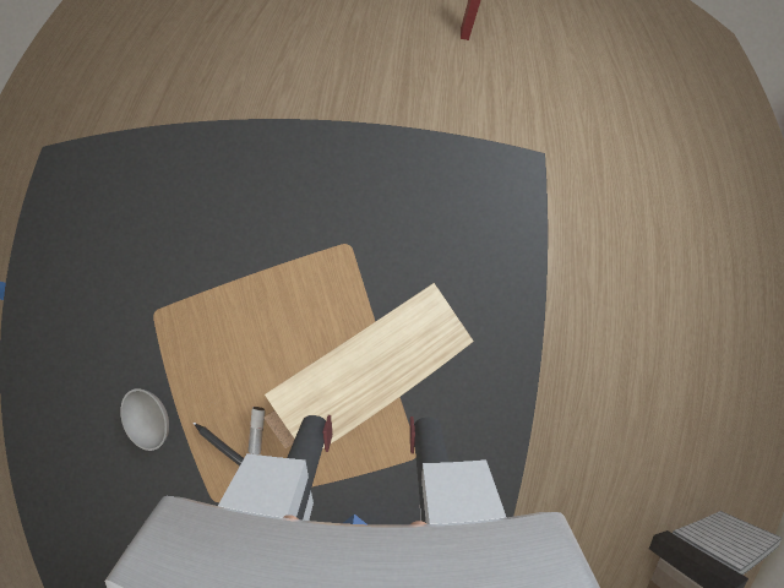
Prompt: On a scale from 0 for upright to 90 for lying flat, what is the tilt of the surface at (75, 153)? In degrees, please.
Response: 90

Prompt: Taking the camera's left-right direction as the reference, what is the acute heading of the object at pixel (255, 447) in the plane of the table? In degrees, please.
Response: 81

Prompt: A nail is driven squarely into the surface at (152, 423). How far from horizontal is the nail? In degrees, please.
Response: 89

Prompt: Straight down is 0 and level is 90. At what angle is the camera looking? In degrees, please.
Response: 7

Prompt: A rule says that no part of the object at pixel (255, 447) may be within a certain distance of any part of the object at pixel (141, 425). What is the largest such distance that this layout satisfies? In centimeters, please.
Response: 12.7

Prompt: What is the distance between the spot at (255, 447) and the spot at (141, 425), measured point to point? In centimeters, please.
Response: 20.8

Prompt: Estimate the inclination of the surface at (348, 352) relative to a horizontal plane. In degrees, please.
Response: 10

